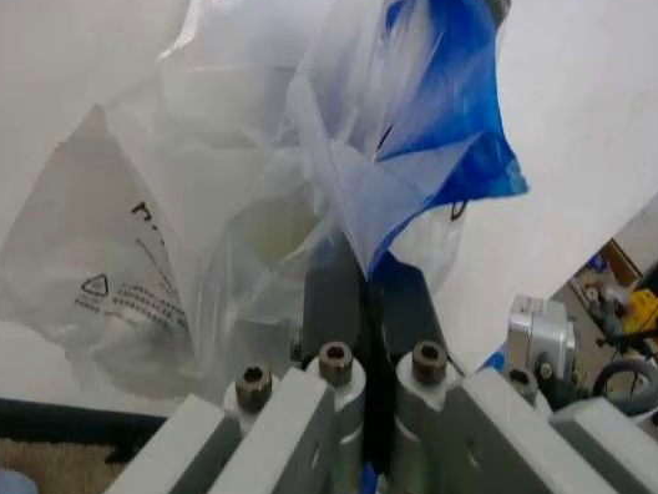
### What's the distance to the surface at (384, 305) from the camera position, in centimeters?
10.7 centimeters

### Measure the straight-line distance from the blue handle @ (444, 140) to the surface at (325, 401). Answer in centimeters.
8.3 centimeters

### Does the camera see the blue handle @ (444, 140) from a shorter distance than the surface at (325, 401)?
no

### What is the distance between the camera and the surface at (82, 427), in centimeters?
47.8 centimeters

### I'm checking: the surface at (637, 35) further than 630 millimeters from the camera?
no

